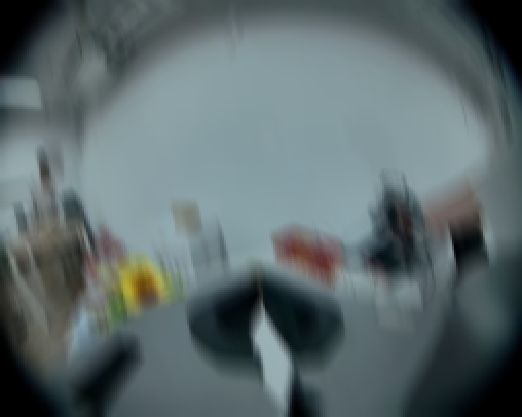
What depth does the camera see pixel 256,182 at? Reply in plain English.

I'd estimate 676 millimeters.

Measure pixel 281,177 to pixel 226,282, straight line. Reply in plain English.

roughly 614 millimeters

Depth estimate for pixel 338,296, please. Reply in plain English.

Its depth is about 60 millimeters.

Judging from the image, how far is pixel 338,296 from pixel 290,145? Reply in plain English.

Close to 673 millimeters.

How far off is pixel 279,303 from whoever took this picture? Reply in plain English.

Roughly 77 millimeters.

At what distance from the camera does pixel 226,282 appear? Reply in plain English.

It's about 86 millimeters away.

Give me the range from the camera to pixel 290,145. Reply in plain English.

Depth: 603 millimeters.

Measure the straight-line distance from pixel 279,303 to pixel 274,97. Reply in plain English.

It comes to 835 millimeters.

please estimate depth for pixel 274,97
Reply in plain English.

It's 565 millimeters away.

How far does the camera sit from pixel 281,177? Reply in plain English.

Looks like 645 millimeters.

